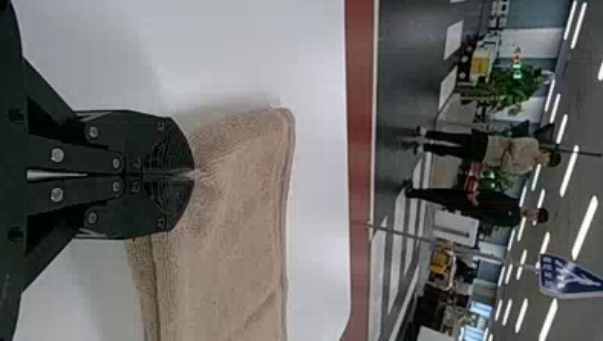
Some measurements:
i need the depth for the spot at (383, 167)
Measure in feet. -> 12.6ft
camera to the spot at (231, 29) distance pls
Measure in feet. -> 0.9ft
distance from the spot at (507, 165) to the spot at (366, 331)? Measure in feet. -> 9.8ft
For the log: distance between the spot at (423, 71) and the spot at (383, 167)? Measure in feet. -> 6.0ft
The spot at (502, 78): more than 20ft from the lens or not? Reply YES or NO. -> YES
